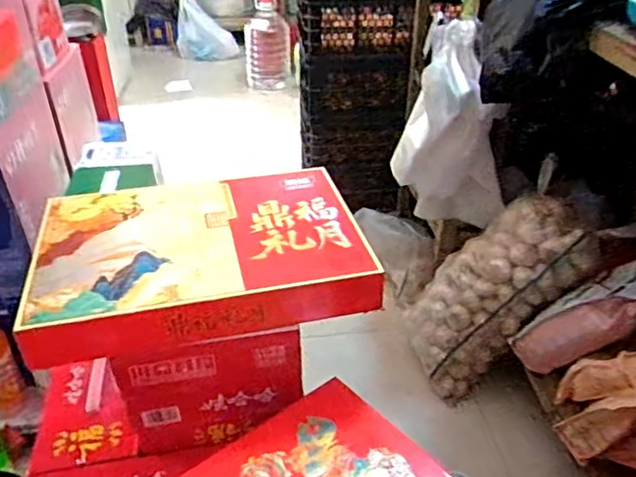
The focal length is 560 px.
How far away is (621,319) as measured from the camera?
1.002 m

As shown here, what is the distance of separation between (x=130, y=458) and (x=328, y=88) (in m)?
1.265

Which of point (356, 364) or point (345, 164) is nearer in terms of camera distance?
point (356, 364)

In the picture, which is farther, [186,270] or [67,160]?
[67,160]

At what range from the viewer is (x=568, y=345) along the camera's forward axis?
1.118m

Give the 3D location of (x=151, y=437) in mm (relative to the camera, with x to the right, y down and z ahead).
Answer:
(-202, 241, 683)

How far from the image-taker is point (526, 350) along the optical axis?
46.79 inches

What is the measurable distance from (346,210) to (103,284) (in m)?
0.304

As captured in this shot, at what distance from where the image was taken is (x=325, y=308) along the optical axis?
61.0 centimetres

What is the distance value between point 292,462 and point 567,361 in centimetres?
77.2

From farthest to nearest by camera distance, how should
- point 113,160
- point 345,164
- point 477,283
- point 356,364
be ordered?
point 345,164
point 356,364
point 477,283
point 113,160

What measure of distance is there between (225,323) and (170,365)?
0.080 m

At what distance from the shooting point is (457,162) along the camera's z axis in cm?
123.2

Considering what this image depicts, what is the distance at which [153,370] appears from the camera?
0.610 m

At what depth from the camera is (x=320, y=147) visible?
188.0cm

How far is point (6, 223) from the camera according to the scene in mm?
965

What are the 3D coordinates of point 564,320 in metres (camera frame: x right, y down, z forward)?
(0.483, 0.161, 1.102)

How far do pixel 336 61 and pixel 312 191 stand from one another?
0.987m

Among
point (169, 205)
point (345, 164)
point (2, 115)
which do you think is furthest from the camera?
point (345, 164)

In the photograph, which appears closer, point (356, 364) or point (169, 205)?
point (169, 205)

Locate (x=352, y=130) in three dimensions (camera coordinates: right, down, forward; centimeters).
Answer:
(10.7, -33.9, 175.8)

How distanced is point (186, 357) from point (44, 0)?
90.6 cm

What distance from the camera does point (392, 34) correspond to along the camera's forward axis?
5.330 feet
